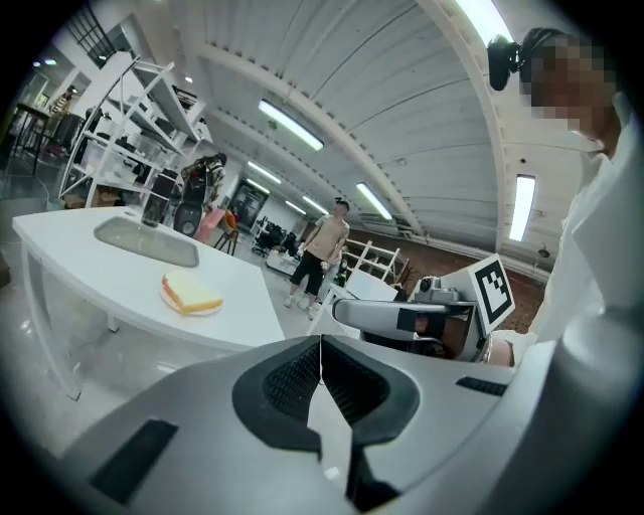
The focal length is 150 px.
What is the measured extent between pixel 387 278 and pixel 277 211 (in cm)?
404.7

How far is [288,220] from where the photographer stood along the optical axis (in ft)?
17.014

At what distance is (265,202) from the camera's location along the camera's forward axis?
4.955 meters

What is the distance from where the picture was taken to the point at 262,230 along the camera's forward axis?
4606 mm

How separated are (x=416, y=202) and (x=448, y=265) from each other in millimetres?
1576

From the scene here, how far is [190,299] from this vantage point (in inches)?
9.88

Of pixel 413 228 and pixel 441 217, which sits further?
pixel 413 228

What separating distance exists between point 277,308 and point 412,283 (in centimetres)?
299.8

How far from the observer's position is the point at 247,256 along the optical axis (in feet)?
12.198

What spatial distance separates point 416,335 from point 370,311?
0.159 feet

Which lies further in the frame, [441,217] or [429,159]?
[441,217]

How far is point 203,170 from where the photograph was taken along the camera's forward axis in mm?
1335

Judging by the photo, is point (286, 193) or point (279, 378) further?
point (286, 193)

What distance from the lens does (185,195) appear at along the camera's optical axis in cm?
130.3

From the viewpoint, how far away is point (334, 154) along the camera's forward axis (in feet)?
8.928

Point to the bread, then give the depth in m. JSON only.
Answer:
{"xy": [191, 293], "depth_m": 0.270}

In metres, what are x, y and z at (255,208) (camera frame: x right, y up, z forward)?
(-2.279, 1.740, 4.878)

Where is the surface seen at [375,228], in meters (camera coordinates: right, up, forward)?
(1.691, 0.940, 4.530)
